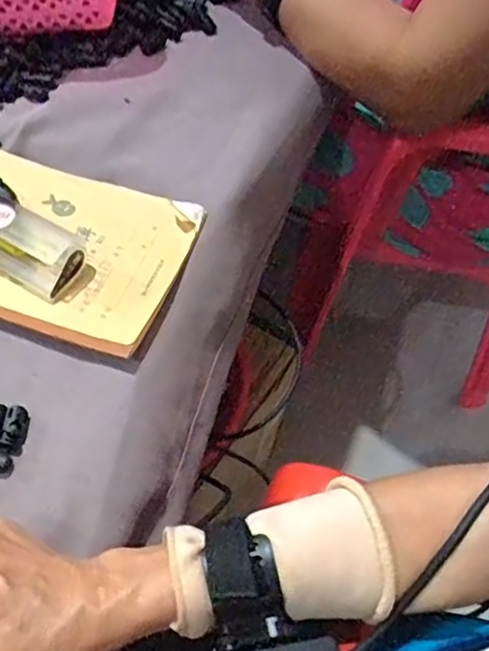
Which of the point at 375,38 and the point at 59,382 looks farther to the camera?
the point at 375,38

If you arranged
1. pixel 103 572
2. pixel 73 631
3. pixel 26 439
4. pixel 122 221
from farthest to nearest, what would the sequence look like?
pixel 122 221 > pixel 26 439 > pixel 103 572 > pixel 73 631

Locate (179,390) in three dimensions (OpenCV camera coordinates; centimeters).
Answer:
(-4.6, 4.6, 43.3)

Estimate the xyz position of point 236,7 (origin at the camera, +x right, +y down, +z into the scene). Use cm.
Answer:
(-1.0, -31.6, 64.3)

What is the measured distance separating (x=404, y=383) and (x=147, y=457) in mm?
709

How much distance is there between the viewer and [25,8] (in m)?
0.536

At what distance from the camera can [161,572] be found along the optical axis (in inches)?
11.89

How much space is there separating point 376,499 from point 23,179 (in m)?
0.355

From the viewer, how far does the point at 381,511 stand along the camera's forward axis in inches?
12.64

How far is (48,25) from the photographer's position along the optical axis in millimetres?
557

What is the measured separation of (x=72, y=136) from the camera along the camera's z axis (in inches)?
20.38

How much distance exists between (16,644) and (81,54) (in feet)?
1.648

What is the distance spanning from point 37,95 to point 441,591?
489 mm

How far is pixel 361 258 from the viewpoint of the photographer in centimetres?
82.3

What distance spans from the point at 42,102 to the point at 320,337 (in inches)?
21.59

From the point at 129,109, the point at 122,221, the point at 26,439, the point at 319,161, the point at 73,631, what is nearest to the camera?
the point at 73,631

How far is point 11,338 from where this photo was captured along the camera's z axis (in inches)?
16.31

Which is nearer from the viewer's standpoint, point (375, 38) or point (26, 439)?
point (26, 439)

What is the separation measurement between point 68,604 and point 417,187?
0.564 meters

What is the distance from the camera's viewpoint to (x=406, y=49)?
56.9cm

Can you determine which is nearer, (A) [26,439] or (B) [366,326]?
(A) [26,439]

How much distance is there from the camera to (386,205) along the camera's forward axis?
731 millimetres

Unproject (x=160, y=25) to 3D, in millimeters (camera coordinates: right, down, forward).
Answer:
(-81, -282, 600)
